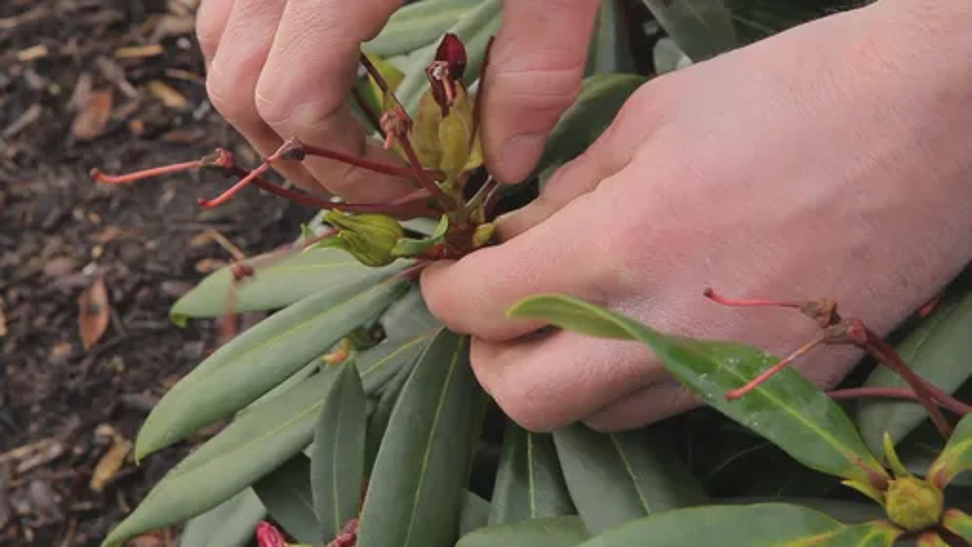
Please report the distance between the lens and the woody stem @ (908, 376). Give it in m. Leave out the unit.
0.447
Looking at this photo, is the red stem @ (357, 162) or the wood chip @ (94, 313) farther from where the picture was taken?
wood chip
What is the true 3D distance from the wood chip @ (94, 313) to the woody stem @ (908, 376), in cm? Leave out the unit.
63.5
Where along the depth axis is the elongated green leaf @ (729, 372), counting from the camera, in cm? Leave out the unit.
43.7
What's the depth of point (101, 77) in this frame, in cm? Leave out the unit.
113.8
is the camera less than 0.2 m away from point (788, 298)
No
